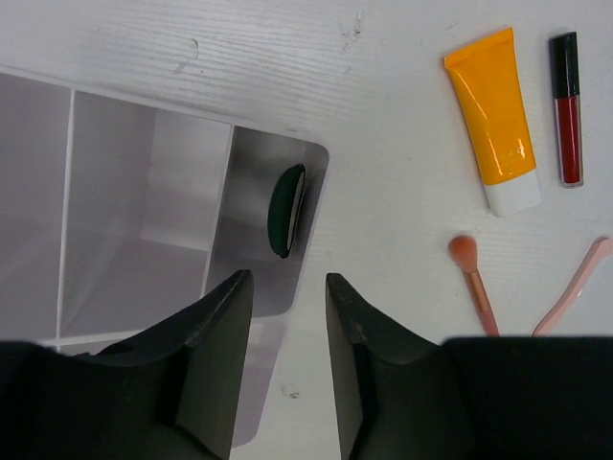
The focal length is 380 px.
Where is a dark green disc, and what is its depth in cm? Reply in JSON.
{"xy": [285, 211], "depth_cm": 20.3}
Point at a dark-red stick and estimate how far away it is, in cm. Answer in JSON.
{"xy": [568, 96], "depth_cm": 24.0}
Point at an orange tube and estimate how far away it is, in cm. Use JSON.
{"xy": [495, 120], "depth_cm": 23.5}
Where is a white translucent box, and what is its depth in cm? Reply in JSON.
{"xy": [144, 192], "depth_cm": 23.1}
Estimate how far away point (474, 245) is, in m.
0.275
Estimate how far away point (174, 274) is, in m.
0.212
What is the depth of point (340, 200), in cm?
25.7
